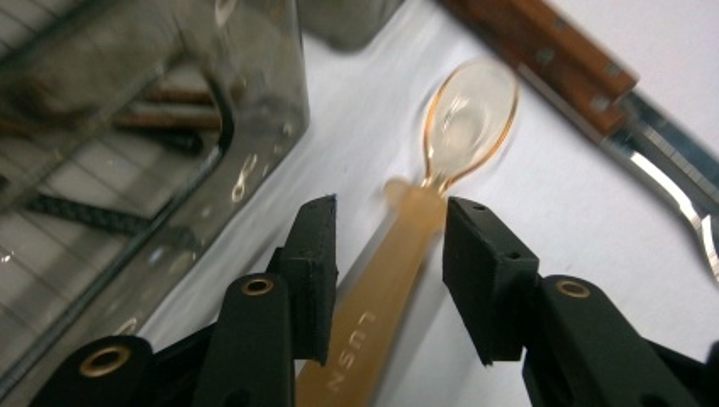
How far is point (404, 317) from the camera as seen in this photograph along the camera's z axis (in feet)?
0.36

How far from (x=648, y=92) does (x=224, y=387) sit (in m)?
0.18

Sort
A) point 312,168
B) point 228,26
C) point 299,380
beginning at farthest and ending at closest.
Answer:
1. point 312,168
2. point 299,380
3. point 228,26

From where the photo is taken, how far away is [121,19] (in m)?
0.05

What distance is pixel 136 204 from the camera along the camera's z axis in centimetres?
11.7

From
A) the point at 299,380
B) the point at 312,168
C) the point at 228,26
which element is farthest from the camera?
the point at 312,168

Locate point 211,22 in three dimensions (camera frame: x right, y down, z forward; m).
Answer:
(-0.026, -0.032, 0.065)

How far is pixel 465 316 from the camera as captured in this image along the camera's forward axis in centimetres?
8.2

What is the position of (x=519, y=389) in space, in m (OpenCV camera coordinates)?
(0.046, 0.053, 0.104)

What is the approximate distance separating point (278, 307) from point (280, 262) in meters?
0.01

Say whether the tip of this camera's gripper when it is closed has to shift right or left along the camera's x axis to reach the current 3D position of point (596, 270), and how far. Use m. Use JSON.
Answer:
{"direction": "right", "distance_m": 0.067}

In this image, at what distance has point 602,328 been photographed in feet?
0.18

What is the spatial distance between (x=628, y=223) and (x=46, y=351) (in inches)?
6.53

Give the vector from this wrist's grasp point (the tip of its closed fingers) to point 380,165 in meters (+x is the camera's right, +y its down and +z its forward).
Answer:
(-0.002, -0.021, 0.015)

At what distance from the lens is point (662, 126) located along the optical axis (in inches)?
5.28

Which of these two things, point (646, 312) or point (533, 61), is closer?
point (646, 312)

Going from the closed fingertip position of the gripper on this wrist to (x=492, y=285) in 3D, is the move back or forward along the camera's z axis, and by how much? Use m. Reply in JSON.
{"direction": "back", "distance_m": 0.046}

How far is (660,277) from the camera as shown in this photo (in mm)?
119

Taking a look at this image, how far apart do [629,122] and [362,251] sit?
0.11 m

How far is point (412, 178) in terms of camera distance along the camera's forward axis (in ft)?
0.42

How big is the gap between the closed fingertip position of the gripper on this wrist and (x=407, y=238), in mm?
9

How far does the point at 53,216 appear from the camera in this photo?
0.11 m

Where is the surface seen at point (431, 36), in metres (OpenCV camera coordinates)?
(0.030, -0.069, 0.152)

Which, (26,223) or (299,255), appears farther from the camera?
(26,223)

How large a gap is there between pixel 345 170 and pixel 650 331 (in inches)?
4.27

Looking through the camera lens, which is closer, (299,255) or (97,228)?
(299,255)

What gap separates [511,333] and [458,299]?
0.02m
